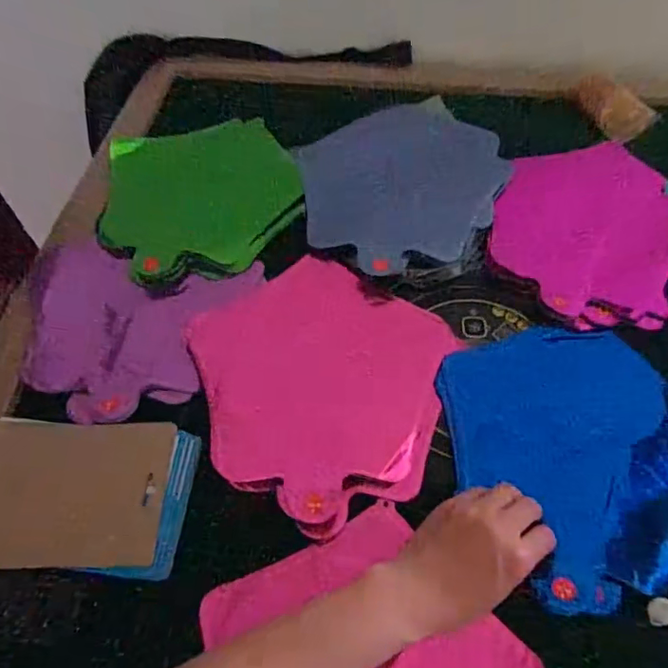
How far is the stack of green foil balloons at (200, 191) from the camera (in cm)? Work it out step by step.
Opposite edges: (103, 206), (303, 206)
Real size ≈ 22.9 cm
Size in pixels = 303 - 103 = 200 px
Focal length ≈ 530 px
Depth = focal length * real size / size in pixels = 530 * 22.9 / 200 = 60.7 cm
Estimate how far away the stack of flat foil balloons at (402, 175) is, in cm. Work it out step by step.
Opposite edges: (296, 165), (511, 165)
Real size ≈ 24.6 cm
Size in pixels = 511 - 296 = 215 px
Depth = focal length * real size / size in pixels = 530 * 24.6 / 215 = 60.6 cm
